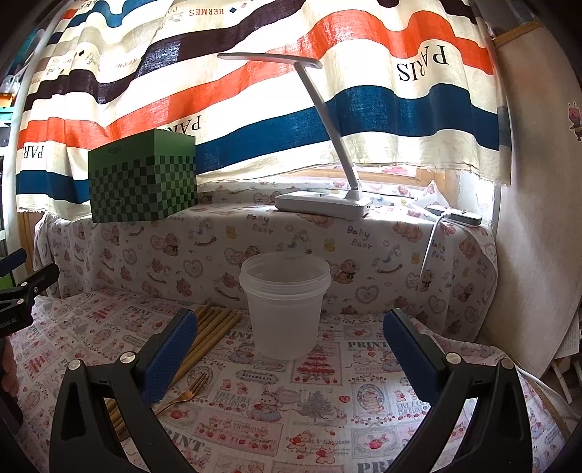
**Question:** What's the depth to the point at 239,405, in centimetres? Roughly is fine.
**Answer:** 17 centimetres

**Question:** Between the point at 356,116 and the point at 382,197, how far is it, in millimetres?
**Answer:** 175 millimetres

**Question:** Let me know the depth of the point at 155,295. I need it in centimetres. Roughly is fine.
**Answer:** 34 centimetres

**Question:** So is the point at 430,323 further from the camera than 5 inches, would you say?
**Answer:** yes

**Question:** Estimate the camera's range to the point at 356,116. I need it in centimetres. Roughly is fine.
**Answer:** 24 centimetres

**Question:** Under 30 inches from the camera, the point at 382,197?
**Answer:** yes

